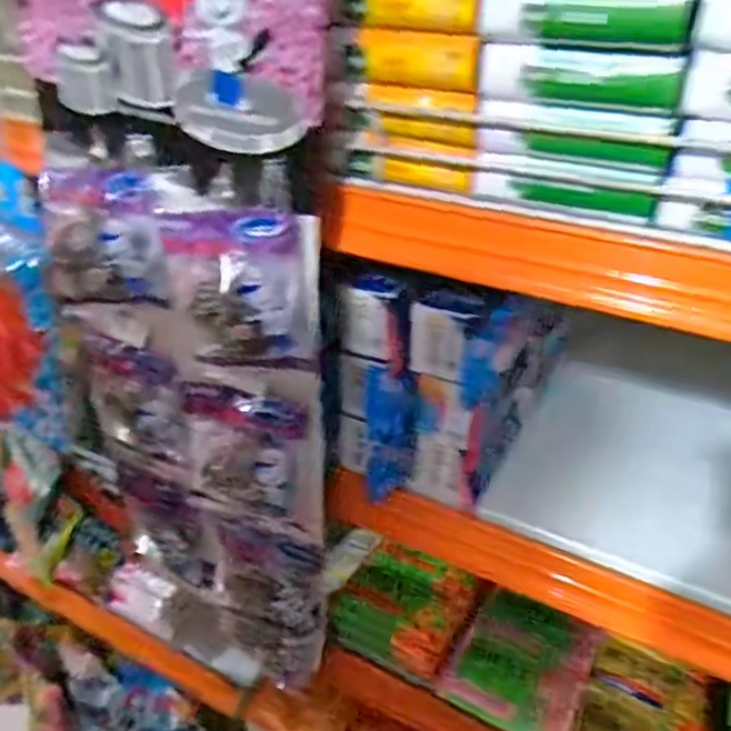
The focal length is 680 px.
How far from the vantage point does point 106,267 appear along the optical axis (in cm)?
41.5

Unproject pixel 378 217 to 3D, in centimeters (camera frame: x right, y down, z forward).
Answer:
(0.7, -7.8, 35.9)

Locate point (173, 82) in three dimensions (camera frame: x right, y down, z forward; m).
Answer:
(-0.100, -0.148, 0.356)

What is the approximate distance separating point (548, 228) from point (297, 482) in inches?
8.80

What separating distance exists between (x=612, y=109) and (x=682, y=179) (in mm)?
44

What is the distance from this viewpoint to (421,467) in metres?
0.45

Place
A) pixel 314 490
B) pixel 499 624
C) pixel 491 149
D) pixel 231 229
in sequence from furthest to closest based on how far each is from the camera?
pixel 499 624, pixel 314 490, pixel 231 229, pixel 491 149

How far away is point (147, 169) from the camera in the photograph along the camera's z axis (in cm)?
39.0

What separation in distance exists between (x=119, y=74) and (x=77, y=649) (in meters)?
0.81

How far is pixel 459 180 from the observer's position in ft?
1.15

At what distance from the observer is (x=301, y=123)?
1.100 ft

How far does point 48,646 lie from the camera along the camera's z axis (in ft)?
3.07

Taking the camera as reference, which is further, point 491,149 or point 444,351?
point 444,351

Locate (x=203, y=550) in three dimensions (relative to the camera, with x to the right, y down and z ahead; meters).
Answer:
(-0.129, 0.148, 0.544)

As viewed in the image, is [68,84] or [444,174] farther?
[68,84]

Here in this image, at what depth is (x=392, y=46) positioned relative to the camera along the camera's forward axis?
1.100 feet

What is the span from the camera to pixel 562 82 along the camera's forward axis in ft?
1.00

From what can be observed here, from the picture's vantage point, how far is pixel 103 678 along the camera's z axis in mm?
950

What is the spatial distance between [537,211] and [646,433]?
0.749 ft

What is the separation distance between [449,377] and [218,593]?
287 millimetres

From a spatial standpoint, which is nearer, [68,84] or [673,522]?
[68,84]

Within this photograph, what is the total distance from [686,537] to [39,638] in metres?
0.85

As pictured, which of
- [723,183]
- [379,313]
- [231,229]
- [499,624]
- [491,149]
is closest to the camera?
[723,183]
